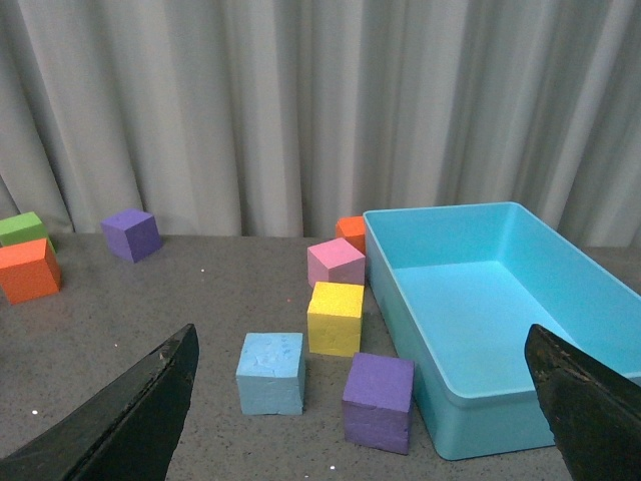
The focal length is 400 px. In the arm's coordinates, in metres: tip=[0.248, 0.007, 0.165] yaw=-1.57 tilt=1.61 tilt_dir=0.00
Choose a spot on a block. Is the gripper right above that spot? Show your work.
Block: at (377, 395)
Going straight down, the gripper lands: below the picture
Error right in the picture ≈ 0.034 m
Error up in the picture ≈ 0.168 m
Picture right, in the arm's axes = (cos(yaw), sin(yaw)) = (cos(-1.57), sin(-1.57)) = (0.001, -1.000)
Picture up, in the arm's axes = (-sin(yaw), cos(yaw)) = (1.000, 0.001)
Move = error right × picture right + error up × picture up = 0.034 × (0.001, -1.000) + 0.168 × (1.000, 0.001) = (0.168, -0.034) m
Target = tip + move = (0.248, 0.007) + (0.168, -0.034) = (0.416, -0.027) m
Length of the move = √(0.168² + (-0.034)²) = 0.171 m
Lined up (within 0.02 m)? 0.171 ≥ 0.02, so no
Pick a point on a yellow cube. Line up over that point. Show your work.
Yellow cube: at (335, 313)
Going straight down, the gripper lands: below the picture
Error right in the picture ≈ 0.001 m
Error up in the picture ≈ 0.273 m
Picture right, in the arm's axes = (cos(yaw), sin(yaw)) = (cos(-1.57), sin(-1.57)) = (0.001, -1.000)
Picture up, in the arm's axes = (-sin(yaw), cos(yaw)) = (1.000, 0.001)
Move = error right × picture right + error up × picture up = 0.001 × (0.001, -1.000) + 0.273 × (1.000, 0.001) = (0.273, -0.001) m
Target = tip + move = (0.248, 0.007) + (0.273, -0.001) = (0.521, 0.006) m
Length of the move = √(0.273² + (-0.001)²) = 0.273 m
Lined up to begin with (within 0.02 m)? 0.273 ≥ 0.02, so no
